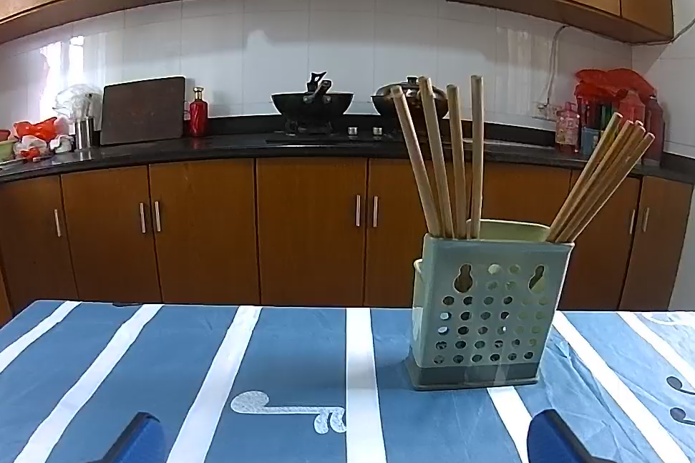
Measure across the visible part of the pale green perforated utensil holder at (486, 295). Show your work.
Actual size ~ 15.7 cm
Edge pixels: (483, 387), (495, 220)
Size in pixels = sqrt((495 - 483)**2 + (387 - 220)**2) = 167 px
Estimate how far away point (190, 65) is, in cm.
174.4
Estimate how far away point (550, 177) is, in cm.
150.6
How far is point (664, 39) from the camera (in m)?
1.49
